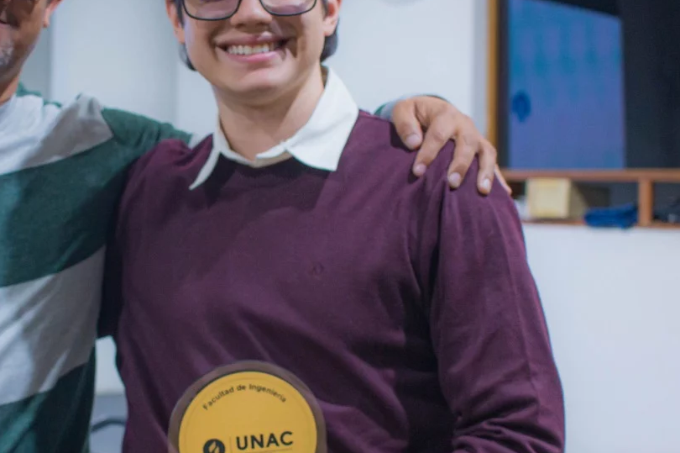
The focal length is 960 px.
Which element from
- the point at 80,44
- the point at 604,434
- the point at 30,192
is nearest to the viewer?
the point at 30,192

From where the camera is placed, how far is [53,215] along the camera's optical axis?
4.31 feet

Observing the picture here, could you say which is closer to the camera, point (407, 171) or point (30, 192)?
point (407, 171)

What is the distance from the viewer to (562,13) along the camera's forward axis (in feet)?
14.2

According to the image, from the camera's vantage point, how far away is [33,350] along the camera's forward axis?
128 centimetres

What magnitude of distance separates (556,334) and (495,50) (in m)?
1.29

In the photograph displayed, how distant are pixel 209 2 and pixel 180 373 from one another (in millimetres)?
433

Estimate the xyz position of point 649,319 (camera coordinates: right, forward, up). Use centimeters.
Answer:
(123, 403, -37)

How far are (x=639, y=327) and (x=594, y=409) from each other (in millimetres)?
402

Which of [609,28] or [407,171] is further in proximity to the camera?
[609,28]

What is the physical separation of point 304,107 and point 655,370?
3205 millimetres

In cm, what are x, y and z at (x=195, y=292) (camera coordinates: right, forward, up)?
(-17, 109, -8)

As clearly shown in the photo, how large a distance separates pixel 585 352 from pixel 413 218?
3292 millimetres

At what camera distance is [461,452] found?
0.98 meters

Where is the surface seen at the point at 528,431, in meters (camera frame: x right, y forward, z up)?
(0.19, 0.99, -0.20)

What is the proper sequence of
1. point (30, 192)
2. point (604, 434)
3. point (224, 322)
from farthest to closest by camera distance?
point (604, 434)
point (30, 192)
point (224, 322)

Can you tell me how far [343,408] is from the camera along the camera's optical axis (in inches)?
41.0

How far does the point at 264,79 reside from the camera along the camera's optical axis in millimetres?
1095

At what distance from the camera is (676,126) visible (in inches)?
159

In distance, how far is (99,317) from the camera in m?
1.39

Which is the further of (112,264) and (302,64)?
(112,264)

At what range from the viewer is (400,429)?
1062 mm

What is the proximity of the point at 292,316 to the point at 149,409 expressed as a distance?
0.22 meters
